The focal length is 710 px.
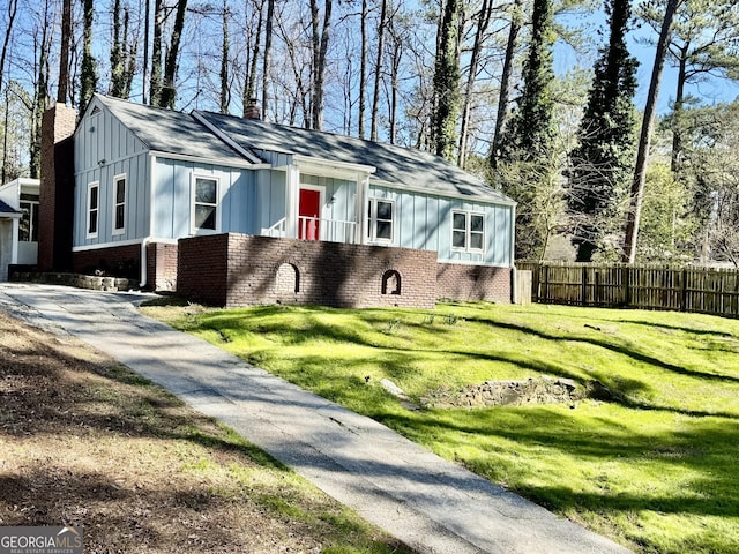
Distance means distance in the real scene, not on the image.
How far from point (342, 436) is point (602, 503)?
2640mm

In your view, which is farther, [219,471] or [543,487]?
[543,487]

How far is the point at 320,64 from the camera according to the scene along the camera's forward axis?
2988cm

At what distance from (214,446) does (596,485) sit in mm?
3815

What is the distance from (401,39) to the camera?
38.5 meters

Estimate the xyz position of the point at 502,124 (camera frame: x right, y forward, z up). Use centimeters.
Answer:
(679, 3641, 779)

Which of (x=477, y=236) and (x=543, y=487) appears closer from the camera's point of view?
(x=543, y=487)

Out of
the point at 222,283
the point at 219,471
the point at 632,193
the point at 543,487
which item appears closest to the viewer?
the point at 219,471

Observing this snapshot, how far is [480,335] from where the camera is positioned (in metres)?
13.1

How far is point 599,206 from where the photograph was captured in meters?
29.3

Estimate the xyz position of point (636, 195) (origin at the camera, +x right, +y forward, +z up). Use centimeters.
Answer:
(968, 2588, 295)

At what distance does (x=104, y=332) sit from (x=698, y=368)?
1057 cm

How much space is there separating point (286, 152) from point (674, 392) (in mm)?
11398

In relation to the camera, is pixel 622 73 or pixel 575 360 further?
pixel 622 73

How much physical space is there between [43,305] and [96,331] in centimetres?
285

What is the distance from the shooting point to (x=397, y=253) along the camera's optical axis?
1656cm

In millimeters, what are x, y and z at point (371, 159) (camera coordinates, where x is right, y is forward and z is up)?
(56, 22969, 3767)

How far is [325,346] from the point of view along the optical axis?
36.4 ft

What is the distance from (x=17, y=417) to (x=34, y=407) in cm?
30

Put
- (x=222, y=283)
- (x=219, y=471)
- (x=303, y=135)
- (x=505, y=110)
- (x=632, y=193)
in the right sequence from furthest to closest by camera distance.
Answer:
(x=505, y=110)
(x=632, y=193)
(x=303, y=135)
(x=222, y=283)
(x=219, y=471)

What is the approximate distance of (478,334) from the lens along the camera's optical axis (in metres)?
13.2

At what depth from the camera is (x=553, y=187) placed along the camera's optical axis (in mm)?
29531

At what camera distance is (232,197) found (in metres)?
18.5
